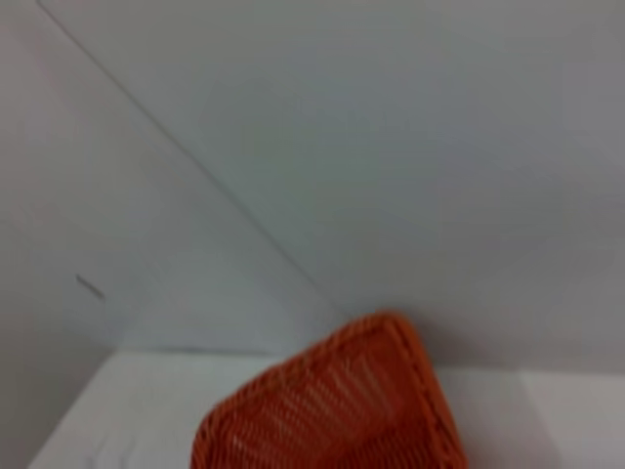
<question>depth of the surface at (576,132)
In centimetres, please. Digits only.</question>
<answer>25.9</answer>
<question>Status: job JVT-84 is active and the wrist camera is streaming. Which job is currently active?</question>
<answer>The active job is JVT-84.</answer>
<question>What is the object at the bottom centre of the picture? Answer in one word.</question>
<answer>Basket</answer>
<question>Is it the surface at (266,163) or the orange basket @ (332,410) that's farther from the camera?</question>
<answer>orange basket @ (332,410)</answer>
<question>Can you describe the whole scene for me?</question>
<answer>A reddish-orange woven basket sits on a white surface, partly cut off by the bottom of the photo. Plain greyish-white walls or panels rise behind it and to the left, with a small dark mark on the left one. The picture is rather blurry.</answer>
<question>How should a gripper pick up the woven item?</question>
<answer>Grip it gently by its raised rim so the woven sides aren't crushed.</answer>
